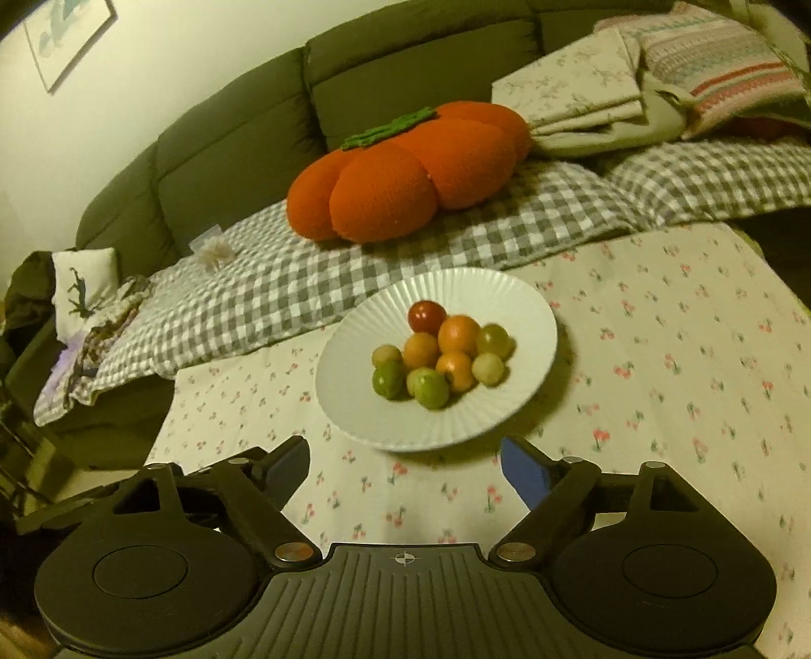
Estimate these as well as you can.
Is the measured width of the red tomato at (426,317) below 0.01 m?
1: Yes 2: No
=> 2
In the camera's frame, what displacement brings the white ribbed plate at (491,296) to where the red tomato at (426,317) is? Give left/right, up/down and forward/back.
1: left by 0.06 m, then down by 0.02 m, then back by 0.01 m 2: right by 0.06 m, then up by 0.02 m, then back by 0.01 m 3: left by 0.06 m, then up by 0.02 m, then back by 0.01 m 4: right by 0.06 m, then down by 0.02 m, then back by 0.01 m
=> 1
